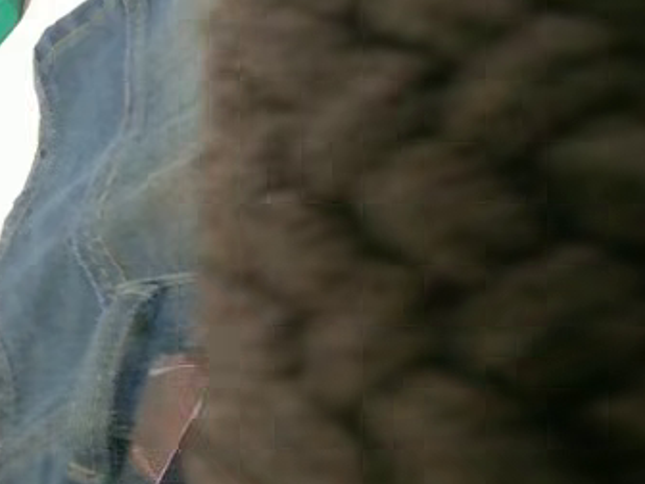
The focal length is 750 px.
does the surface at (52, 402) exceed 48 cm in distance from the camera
Nope

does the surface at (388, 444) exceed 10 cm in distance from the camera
Nope

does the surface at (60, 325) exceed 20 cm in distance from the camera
Yep

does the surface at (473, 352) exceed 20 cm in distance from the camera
Nope

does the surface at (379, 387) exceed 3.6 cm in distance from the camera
Yep

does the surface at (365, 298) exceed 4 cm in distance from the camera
Yep

